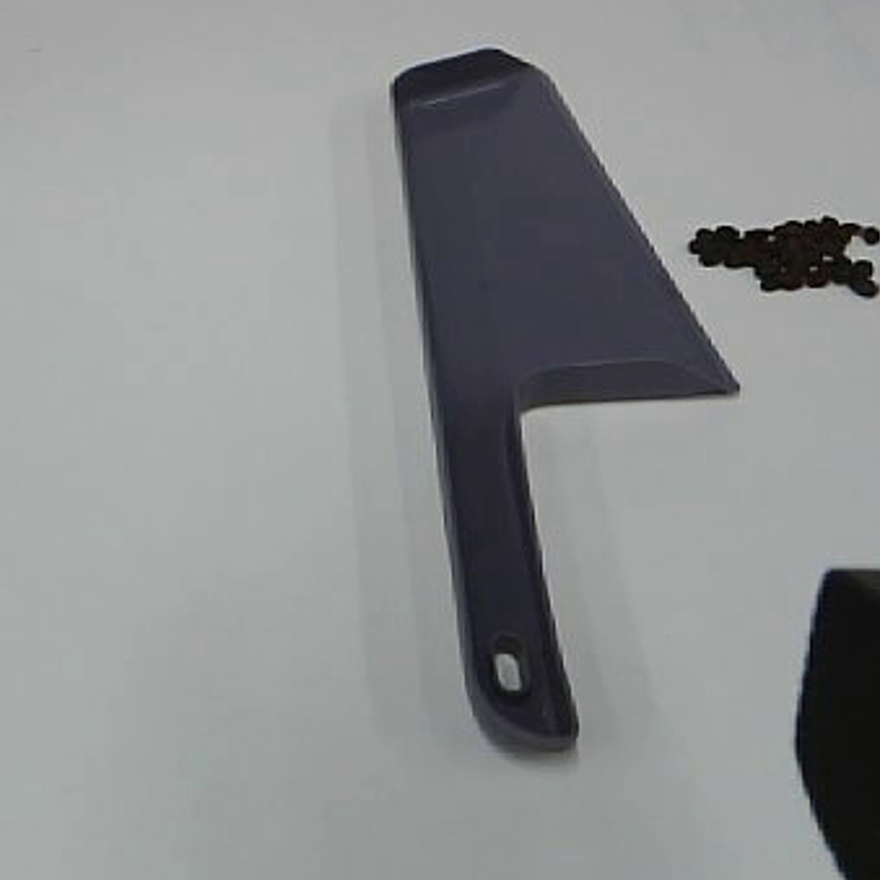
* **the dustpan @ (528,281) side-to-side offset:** 0.09 metres right
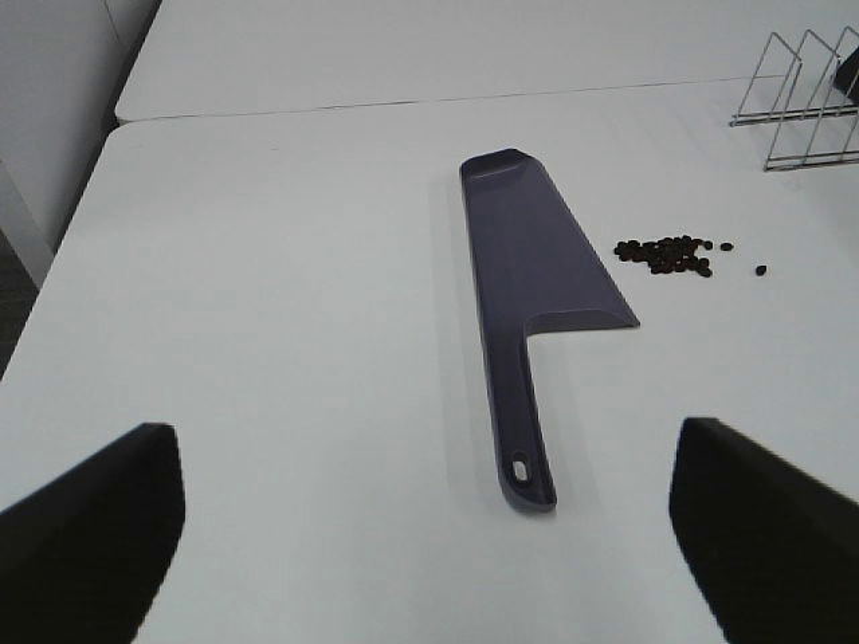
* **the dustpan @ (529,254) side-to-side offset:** 0.09 metres right
